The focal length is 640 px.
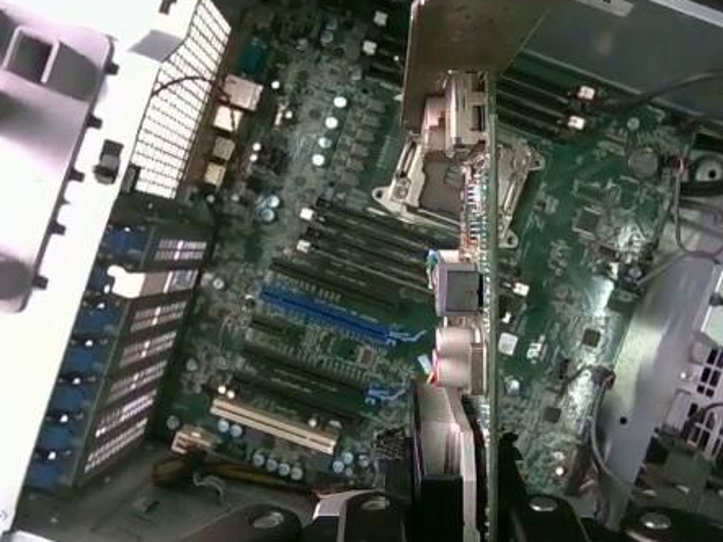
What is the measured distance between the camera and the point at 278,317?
0.439 metres

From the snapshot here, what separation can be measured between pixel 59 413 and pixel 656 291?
14.62 inches

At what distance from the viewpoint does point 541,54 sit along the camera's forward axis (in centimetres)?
41.6

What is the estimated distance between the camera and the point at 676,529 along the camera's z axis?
0.095 meters

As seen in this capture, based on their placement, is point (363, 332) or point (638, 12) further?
point (363, 332)

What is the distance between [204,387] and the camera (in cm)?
44.2

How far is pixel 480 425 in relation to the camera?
0.128 m

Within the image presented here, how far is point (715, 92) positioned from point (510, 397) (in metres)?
0.230

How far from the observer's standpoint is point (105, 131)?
0.966 ft

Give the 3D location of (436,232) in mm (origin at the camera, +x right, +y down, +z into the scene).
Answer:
(51, -26, 429)

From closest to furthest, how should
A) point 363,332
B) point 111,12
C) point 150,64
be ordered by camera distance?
point 150,64
point 363,332
point 111,12

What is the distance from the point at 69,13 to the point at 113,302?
0.249 meters

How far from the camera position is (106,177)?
0.958 feet

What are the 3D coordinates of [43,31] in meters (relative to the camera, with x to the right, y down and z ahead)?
(-0.221, -0.167, 0.462)

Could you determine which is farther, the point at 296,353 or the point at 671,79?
the point at 296,353

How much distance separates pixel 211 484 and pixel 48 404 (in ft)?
0.431

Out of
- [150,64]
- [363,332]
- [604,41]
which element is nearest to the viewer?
[150,64]

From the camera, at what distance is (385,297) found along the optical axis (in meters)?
0.432

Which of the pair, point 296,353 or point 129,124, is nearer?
point 129,124

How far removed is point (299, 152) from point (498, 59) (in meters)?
0.322

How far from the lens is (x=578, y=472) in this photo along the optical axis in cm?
42.9

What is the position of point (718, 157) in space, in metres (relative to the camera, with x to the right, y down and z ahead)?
(0.251, -0.080, 0.432)

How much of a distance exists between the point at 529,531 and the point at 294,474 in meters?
0.356
